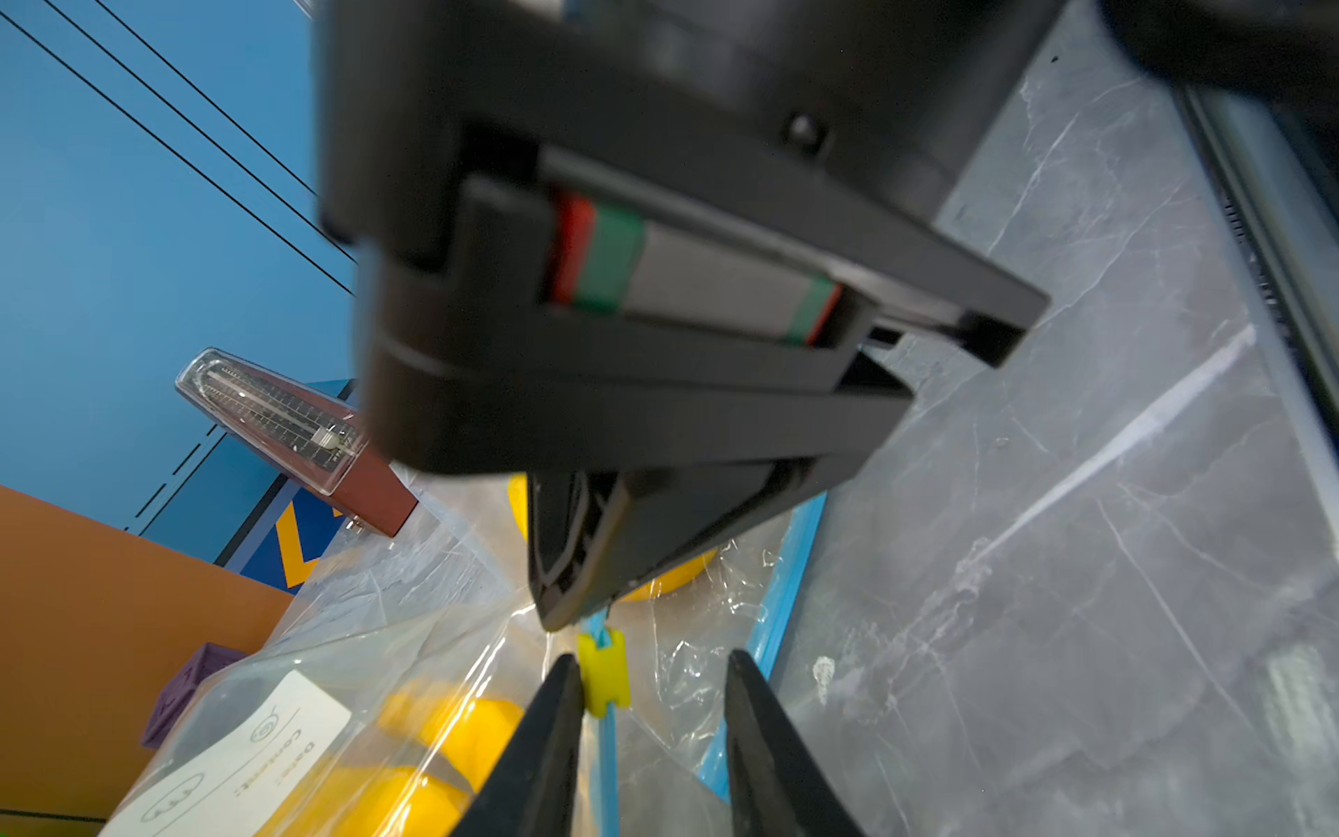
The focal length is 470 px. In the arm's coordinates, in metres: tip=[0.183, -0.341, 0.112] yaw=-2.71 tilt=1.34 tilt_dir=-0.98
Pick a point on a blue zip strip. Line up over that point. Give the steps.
Blue zip strip: pixel (788, 582)
Spot straight below the gripper: (828, 778)
Offset right in the image ~ 0.002 m
Offset up in the image ~ 0.060 m
Image right, in the arm's axes = (cos(yaw), sin(yaw)) = (cos(-2.71), sin(-2.71)) = (-0.908, -0.418)
Image up, in the arm's axes = (-sin(yaw), cos(yaw)) = (0.418, -0.908)
Move = offset right * image right + offset up * image up = 0.002 * (-0.908, -0.418) + 0.060 * (0.418, -0.908) = (0.023, -0.055) m
Target = tip + move = (0.183, -0.341) + (0.023, -0.055) = (0.206, -0.396) m
Length of the move = sqrt(0.023**2 + (-0.055)**2) = 0.060 m
Lined up before moving (within 0.02 m)? 0.060 >= 0.02, so no
